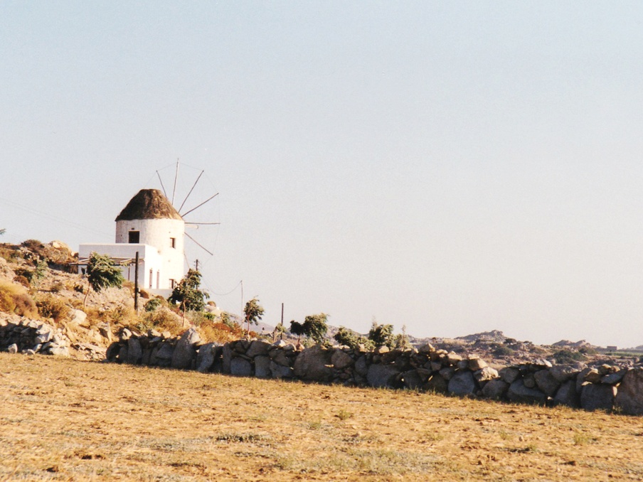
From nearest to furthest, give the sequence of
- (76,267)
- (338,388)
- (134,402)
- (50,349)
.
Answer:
(134,402)
(338,388)
(50,349)
(76,267)

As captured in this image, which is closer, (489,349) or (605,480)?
(605,480)

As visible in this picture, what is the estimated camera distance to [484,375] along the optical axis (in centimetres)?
1859

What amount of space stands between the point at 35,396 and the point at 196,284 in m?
49.0

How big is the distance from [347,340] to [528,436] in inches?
1987

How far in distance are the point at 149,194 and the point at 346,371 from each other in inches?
2466

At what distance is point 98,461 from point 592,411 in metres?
11.7

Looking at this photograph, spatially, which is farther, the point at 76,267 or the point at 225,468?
the point at 76,267

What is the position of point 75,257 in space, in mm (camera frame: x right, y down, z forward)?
(-26091, 1774, 72062)

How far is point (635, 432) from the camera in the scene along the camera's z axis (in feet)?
42.5

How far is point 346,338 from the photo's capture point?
62562mm

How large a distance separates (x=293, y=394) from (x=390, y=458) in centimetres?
820

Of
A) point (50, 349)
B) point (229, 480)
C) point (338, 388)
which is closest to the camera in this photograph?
point (229, 480)

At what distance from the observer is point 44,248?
237ft

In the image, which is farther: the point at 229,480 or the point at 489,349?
the point at 489,349

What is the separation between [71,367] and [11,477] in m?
15.0

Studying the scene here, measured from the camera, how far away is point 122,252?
69.6 metres

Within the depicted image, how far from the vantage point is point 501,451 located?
10.7 meters

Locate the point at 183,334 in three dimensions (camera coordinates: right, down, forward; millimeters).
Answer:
(-5151, 3484, 25343)

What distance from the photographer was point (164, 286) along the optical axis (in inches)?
2906

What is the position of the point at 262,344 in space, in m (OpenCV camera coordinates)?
(-1.96, 3.46, 22.77)

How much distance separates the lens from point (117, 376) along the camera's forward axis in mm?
20109

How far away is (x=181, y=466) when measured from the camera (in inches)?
346
